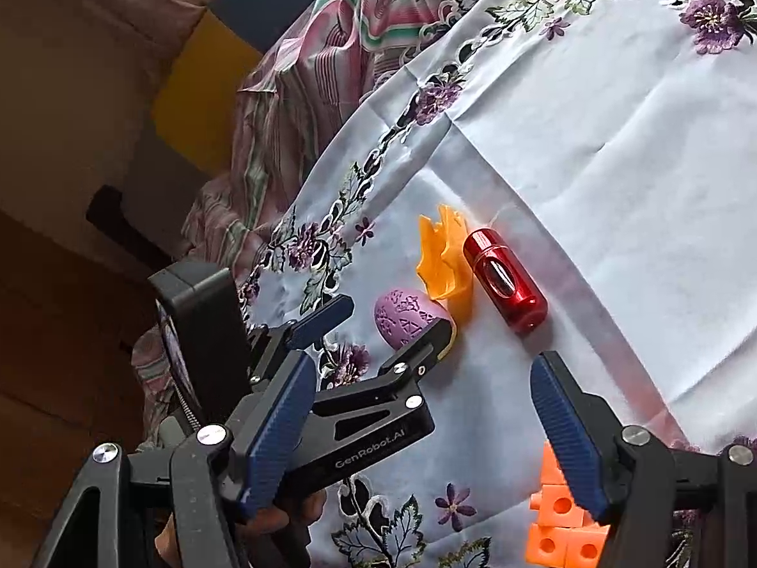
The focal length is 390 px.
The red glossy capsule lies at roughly 202 millimeters from the camera.
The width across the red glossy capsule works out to 25 millimeters.
